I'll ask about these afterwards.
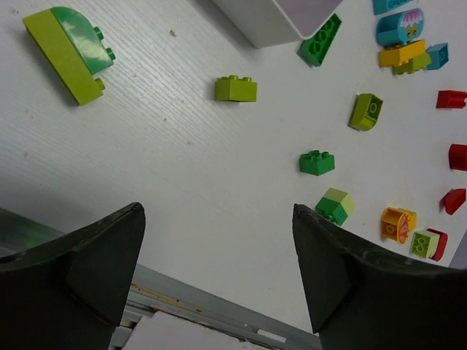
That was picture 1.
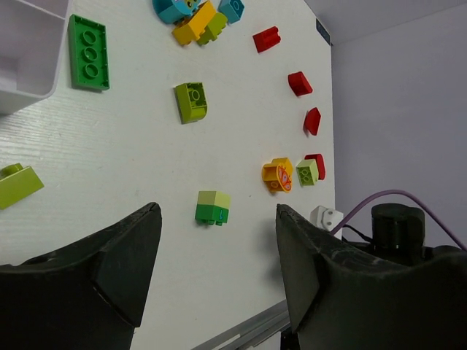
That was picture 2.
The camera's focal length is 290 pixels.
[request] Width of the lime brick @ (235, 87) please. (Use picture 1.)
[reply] 1.0 in
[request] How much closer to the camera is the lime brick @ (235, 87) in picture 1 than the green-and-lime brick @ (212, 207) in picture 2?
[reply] 3.8 in
